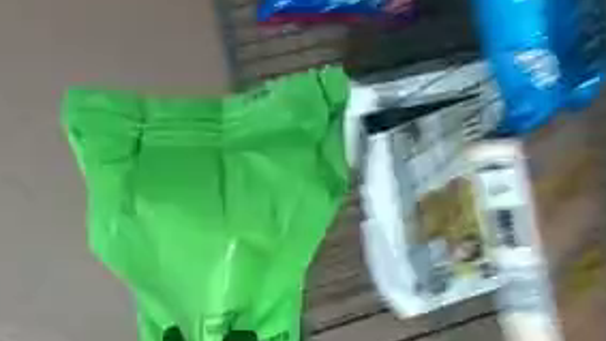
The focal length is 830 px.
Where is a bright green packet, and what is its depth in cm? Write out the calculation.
Position in the image: (217, 191)
Opposite edges: (91, 239), (320, 239)
Size in pixels = 320 − 91 = 229 px
Actual size ≈ 4.4 cm
Depth = focal length × actual size / size in pixels = 830 × 4.4 / 229 = 15.9 cm
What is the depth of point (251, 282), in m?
0.151
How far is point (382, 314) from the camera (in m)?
0.594
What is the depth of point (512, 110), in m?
0.394
